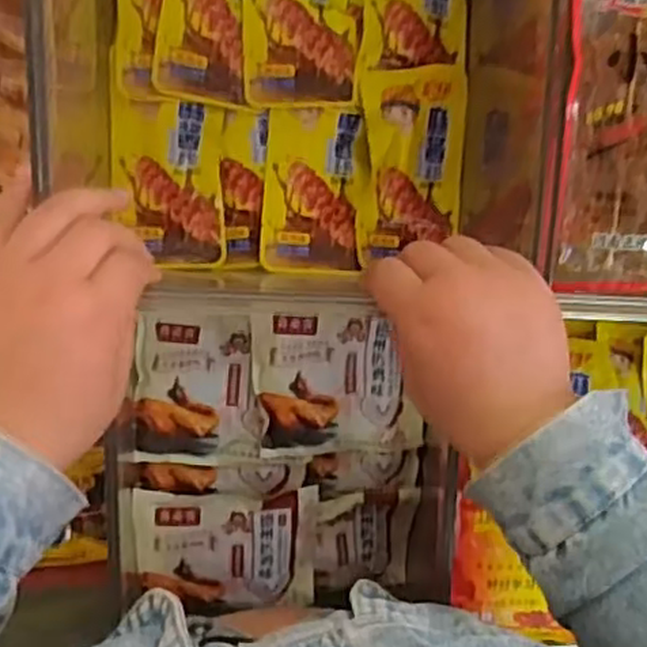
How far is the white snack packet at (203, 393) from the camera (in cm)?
63.7
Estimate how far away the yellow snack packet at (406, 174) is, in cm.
54.0
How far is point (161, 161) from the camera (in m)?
0.516
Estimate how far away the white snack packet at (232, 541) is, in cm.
65.3
